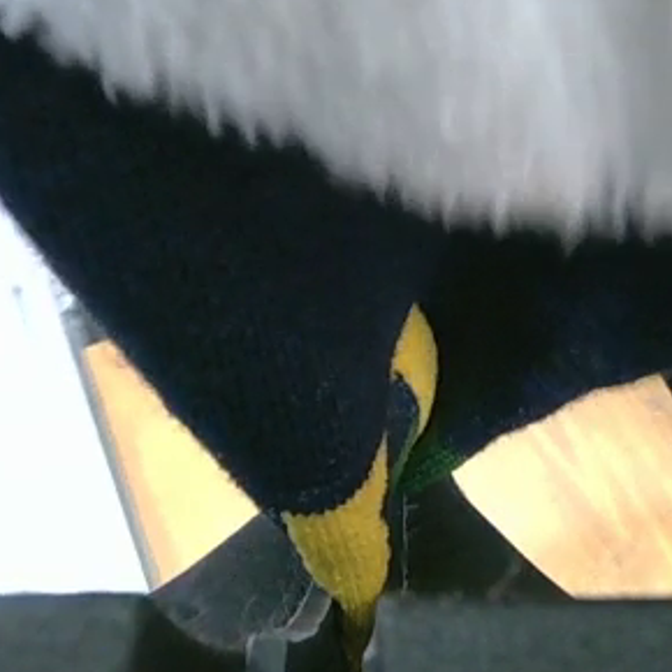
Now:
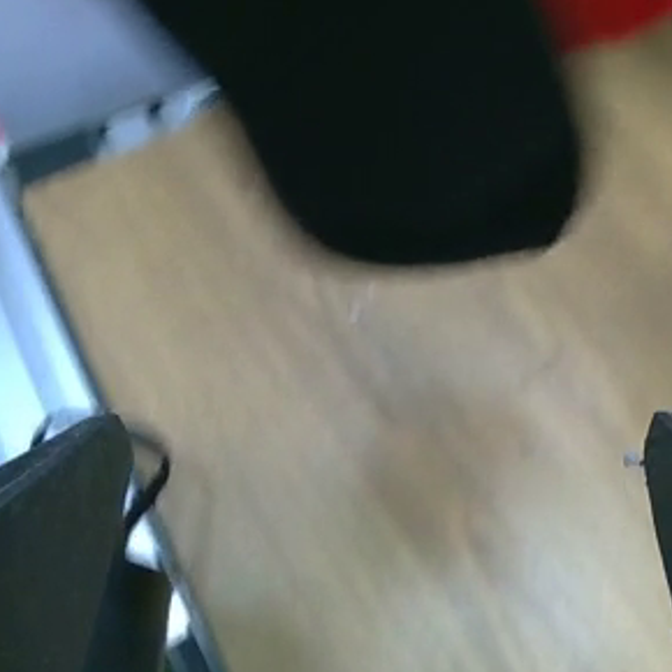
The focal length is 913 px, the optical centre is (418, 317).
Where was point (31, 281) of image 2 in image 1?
[86, 444]
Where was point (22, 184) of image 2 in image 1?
[85, 337]
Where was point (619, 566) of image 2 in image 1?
out of view
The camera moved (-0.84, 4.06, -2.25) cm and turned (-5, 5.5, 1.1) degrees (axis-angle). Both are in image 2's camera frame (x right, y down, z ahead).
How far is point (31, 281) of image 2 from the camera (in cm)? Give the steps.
Same point in image 1: (86, 444)
Lens distortion: small
Without the rotation = (86, 444) rotated by (5, -5.5, -1.1) degrees = (-12, 374)
Parallax in y = 374 - 281 = 93 px
Pixels from centre = 374 - 317 = 57 px
Depth = (focal length × move down - pixels from centre × move ahead) / parallax = (913 × 4.06 - 57 × (-2.25)) / 93 = (3706.78 - (-128.25)) / 93 = 3835.03 / 93 = 41.2 cm
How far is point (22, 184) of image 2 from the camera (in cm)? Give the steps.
Same point in image 1: (85, 337)
Lens distortion: small
Without the rotation = (85, 337) rotated by (5, -5.5, -1.1) degrees = (-19, 264)
Parallax in y = 264 - 184 = 80 px
Pixels from centre = 264 - 317 = -53 px
Depth = (focal length × move down - pixels from centre × move ahead) / parallax = (913 × 4.06 - (-53) × (-2.25)) / 80 = (3706.78 - 119.25) / 80 = 3587.53 / 80 = 44.8 cm
